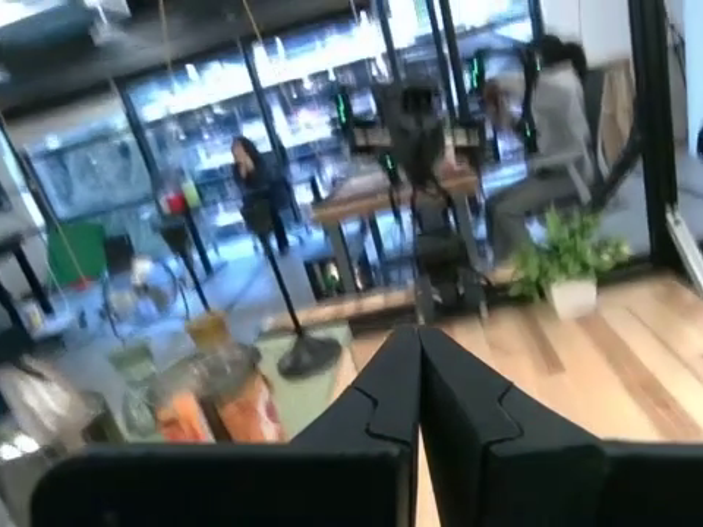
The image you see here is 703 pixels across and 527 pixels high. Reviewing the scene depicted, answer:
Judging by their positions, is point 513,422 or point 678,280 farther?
point 678,280

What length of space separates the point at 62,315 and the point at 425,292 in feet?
14.107

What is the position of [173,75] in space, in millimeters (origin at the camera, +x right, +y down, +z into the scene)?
(-1526, -1621, 4164)

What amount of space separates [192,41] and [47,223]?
205.2 centimetres

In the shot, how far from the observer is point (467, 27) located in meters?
3.448

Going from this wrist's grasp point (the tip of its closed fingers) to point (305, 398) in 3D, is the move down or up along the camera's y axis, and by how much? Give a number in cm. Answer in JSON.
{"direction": "down", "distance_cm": 10.4}

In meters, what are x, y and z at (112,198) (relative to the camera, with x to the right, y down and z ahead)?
(-2.169, -0.591, 4.411)

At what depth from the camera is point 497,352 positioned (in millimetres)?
706

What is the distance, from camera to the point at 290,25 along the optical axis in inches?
156.86

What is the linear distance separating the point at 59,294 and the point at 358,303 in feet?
13.864

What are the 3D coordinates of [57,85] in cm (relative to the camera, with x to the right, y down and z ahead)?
(-253.0, -153.7, 420.9)

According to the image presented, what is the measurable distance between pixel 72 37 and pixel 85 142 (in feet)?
2.829

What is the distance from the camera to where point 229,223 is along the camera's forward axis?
4.471 meters

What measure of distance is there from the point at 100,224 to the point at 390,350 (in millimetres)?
4935

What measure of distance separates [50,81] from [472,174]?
4690mm

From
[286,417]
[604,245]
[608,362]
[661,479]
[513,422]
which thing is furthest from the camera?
[604,245]

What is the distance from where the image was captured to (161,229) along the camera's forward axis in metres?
4.400

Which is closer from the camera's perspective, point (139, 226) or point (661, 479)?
point (661, 479)

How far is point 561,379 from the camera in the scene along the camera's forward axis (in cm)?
59.8

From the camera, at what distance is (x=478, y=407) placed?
0.067 m

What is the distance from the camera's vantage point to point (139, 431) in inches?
16.44

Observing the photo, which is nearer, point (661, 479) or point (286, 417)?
point (661, 479)

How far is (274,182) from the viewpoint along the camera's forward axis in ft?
14.233

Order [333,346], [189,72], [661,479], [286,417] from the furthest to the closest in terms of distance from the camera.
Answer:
[189,72] → [333,346] → [286,417] → [661,479]

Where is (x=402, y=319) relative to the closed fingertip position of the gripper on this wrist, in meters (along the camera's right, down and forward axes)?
(0.078, 0.083, 0.761)

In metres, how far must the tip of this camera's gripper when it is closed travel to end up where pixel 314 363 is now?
0.379

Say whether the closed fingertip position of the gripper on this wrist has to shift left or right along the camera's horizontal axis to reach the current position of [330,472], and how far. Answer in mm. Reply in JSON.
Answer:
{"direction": "left", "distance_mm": 17}
